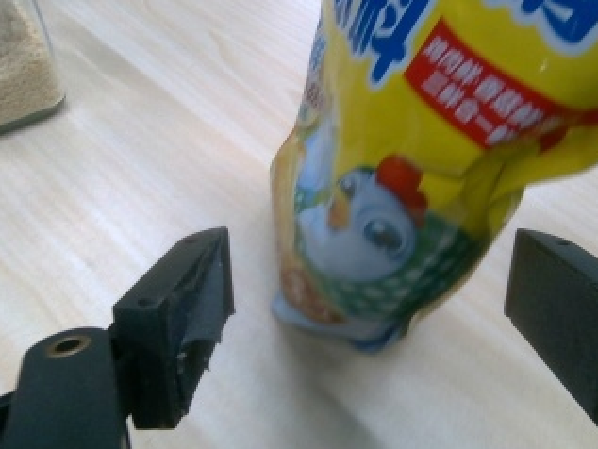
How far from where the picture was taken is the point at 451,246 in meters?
0.089

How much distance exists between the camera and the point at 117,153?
21.4cm

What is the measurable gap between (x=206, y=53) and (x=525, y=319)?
266mm

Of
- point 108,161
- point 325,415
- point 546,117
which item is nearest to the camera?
point 546,117

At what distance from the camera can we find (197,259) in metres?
0.082

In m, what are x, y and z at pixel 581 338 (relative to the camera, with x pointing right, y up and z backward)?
(0.052, -0.021, -0.072)

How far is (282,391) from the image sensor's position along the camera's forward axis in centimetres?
15.2

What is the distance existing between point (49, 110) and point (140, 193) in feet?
0.239

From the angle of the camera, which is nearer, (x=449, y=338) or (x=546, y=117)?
(x=546, y=117)

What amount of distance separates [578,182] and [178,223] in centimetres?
25.3

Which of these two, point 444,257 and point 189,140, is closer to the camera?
point 444,257

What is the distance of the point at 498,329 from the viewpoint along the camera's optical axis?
18.0 centimetres

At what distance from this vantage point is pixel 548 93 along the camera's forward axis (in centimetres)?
6.2

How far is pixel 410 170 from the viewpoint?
8.3cm

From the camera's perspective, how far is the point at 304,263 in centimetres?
12.9

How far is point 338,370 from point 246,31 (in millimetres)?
261

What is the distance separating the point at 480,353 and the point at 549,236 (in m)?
0.103

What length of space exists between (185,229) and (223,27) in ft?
0.630

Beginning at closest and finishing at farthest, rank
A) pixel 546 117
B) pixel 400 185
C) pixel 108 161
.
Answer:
pixel 546 117, pixel 400 185, pixel 108 161

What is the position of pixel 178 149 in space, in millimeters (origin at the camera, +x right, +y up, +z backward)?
(-63, 39, -222)

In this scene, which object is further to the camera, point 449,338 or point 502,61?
point 449,338

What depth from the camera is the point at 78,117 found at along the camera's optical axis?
226mm

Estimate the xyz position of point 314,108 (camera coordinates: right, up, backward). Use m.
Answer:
(0.005, 0.038, -0.133)
